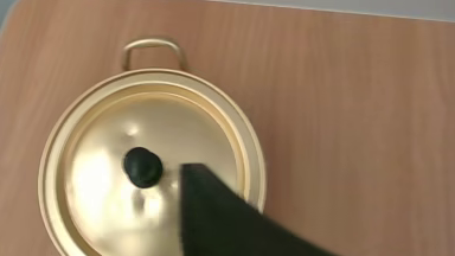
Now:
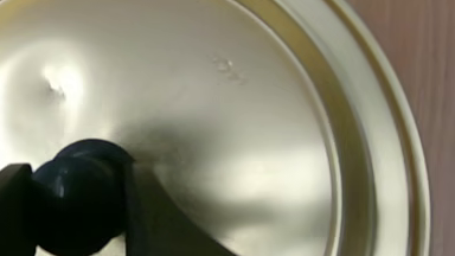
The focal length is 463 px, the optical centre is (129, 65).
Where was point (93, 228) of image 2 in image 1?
[146, 175]
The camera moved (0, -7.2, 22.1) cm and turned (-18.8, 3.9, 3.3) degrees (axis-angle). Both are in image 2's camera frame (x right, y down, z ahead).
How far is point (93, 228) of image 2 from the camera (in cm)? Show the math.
In image 1: (146, 175)
Lens distortion: small
Without the rotation = (146, 175) rotated by (18.8, -3.9, -3.3) degrees = (116, 21)
Parallax in y = 21 − 228 = -207 px
Pixels from centre = 21 − 65 = -44 px
Depth = (focal length × move down − pixels from centre × move ahead) ÷ parallax = (463 × (-7.2) − (-44) × 22.1) ÷ (-207) = (-3333.6 − (-972.4)) ÷ (-207) = -2361.2 ÷ (-207) = 11.4 cm
